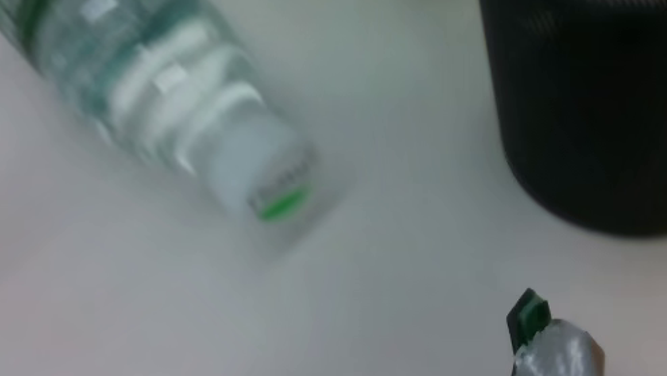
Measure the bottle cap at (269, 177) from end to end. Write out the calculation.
True size ~ 3.3 cm
Edge pixels: (224, 132), (298, 207)
Size in pixels = sqrt((298 - 224)**2 + (207 - 132)**2) = 105 px
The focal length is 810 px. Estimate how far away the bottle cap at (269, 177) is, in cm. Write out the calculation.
Distance from the camera = focal length * true size / size in pixels = 810 * 3.3 / 105 = 25.5 cm
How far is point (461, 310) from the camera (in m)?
0.247
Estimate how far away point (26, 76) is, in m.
0.343
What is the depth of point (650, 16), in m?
0.165
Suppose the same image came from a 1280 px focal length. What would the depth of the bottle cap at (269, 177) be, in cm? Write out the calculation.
Distance from the camera = focal length * true size / size in pixels = 1280 * 3.3 / 105 = 40.2 cm
